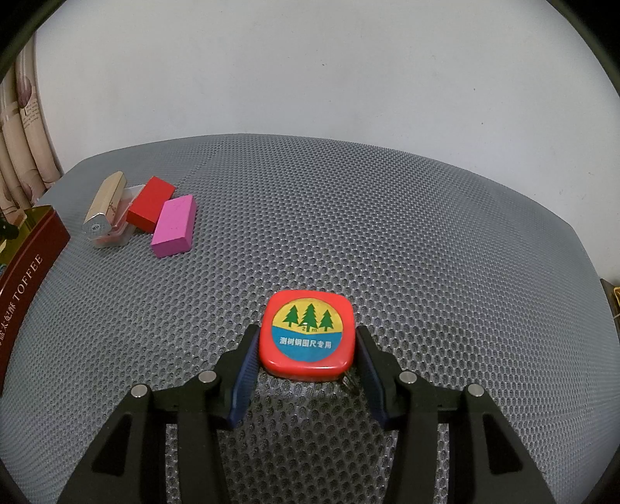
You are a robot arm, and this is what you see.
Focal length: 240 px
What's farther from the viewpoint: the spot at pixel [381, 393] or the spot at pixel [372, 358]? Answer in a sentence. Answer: Of the spot at pixel [381, 393] and the spot at pixel [372, 358], the one farther from the camera is the spot at pixel [372, 358].
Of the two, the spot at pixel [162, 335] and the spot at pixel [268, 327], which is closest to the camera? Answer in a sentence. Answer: Checking the spot at pixel [162, 335] against the spot at pixel [268, 327], the one with less depth is the spot at pixel [268, 327].
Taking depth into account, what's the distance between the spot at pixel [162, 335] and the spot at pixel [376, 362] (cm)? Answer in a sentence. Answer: The vector from the spot at pixel [162, 335] to the spot at pixel [376, 362] has a length of 13.7 cm.
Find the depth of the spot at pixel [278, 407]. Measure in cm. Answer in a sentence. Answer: The spot at pixel [278, 407] has a depth from the camera of 10.9 cm.
